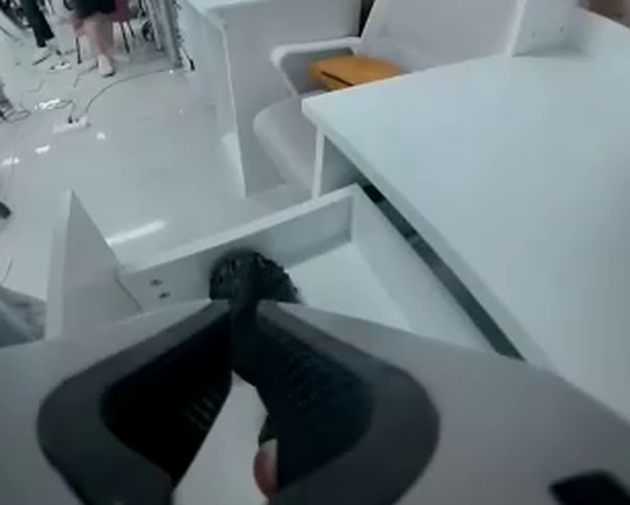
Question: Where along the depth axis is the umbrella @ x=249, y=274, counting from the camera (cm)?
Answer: 32 cm.

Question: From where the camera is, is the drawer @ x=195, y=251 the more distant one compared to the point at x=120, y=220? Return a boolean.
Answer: False

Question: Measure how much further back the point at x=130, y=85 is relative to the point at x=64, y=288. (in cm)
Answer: 147 cm.

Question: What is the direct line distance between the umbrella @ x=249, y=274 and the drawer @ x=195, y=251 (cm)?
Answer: 6 cm.

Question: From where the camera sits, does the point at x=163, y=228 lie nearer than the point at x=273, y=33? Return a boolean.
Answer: False

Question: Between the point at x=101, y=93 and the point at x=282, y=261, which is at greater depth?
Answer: The point at x=101, y=93.

